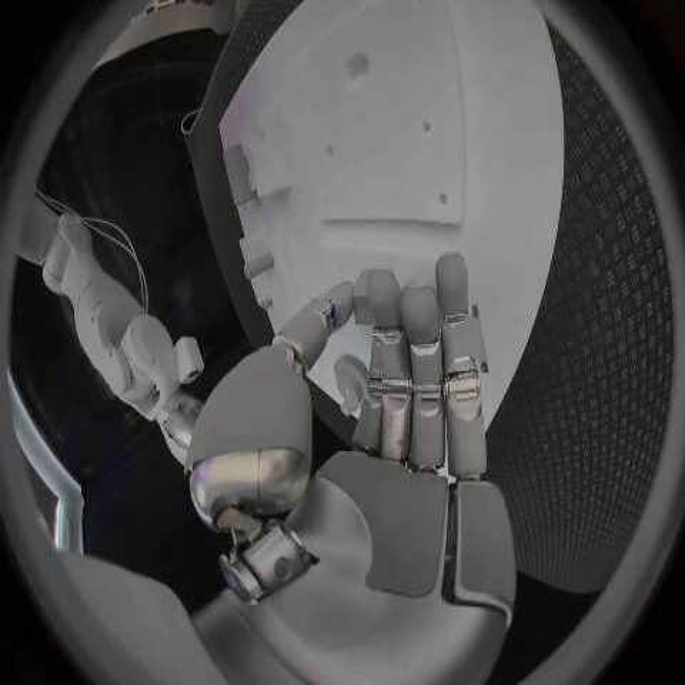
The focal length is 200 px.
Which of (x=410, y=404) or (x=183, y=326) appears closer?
(x=410, y=404)

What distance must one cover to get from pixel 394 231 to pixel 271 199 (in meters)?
0.158

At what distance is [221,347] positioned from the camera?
1396 mm

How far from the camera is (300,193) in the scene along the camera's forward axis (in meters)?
0.158

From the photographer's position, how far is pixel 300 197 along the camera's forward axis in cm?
16.2

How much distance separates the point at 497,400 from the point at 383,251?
0.396 feet

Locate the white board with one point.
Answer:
[414, 129]

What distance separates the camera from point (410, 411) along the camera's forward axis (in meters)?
0.092

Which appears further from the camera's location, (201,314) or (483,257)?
(201,314)

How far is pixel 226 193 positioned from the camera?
0.296 metres

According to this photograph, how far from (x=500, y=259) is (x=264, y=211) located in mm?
250

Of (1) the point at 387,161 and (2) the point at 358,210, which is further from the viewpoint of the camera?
(2) the point at 358,210

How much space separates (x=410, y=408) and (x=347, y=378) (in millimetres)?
131

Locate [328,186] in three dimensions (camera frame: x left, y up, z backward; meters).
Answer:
(0.012, 0.093, -0.127)

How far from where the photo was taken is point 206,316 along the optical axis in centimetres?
97.6

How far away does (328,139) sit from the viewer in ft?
0.357

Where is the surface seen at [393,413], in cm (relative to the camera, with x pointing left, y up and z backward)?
(-2.4, -2.8, -9.3)

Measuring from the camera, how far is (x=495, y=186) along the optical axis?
2.66 inches
